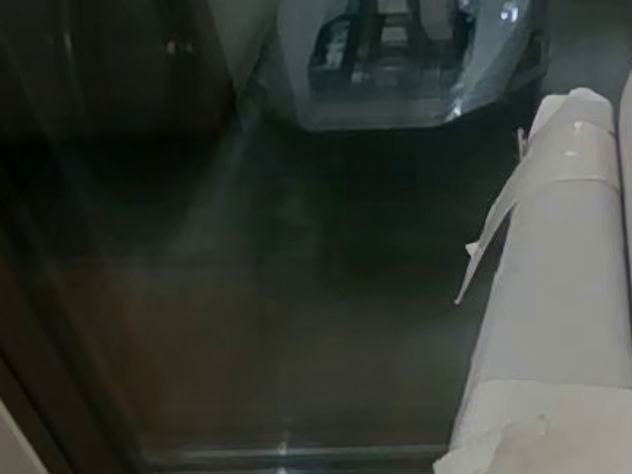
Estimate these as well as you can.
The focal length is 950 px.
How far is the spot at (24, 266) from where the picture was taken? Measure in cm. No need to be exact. 114 centimetres
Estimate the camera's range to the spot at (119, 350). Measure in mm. 1237 millimetres
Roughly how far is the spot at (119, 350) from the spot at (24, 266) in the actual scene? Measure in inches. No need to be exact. 7 inches
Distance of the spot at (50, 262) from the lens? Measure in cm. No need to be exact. 114 centimetres
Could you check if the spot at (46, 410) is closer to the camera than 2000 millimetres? yep
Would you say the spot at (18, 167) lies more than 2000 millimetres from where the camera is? nope
